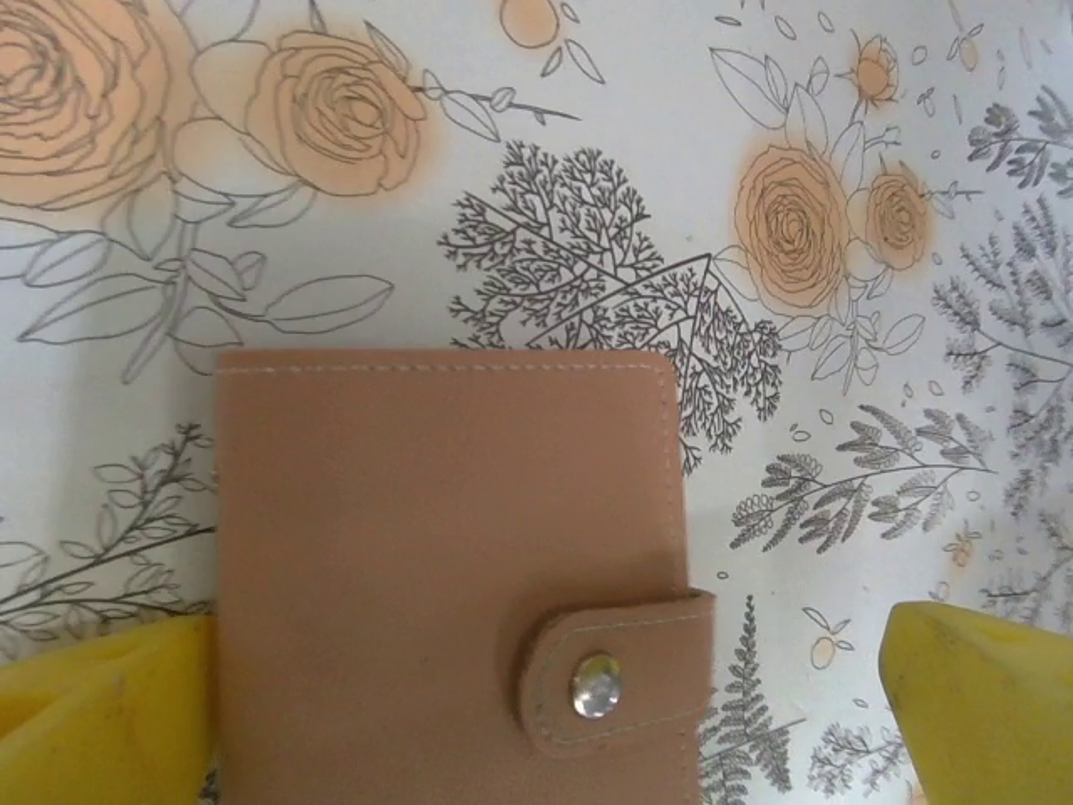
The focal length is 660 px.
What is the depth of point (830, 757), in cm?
16.2
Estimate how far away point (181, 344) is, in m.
0.094
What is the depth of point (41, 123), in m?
0.086
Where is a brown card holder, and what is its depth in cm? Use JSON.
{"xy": [453, 527], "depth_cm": 9.4}
